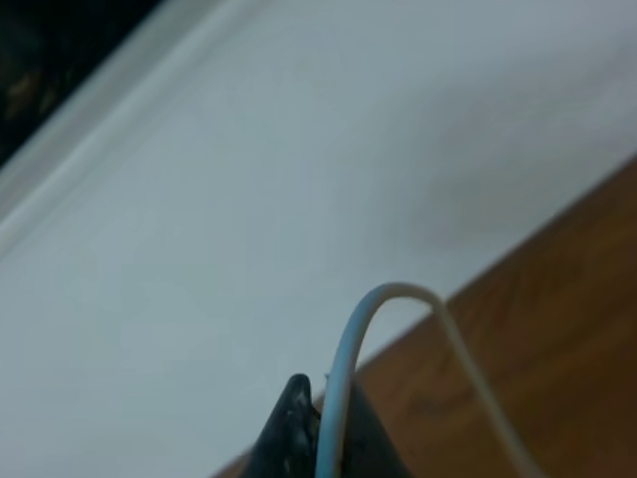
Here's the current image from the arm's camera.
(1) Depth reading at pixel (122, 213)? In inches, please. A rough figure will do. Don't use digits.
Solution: Thirteen inches
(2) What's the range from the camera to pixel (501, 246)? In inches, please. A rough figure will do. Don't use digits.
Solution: Twenty inches
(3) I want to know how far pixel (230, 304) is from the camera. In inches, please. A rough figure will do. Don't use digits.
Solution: Sixteen inches
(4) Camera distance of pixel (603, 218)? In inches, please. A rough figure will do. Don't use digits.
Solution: Nineteen inches
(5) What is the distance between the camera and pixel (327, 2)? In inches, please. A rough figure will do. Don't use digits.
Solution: Twelve inches
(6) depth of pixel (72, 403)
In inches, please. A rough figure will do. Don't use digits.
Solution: Sixteen inches
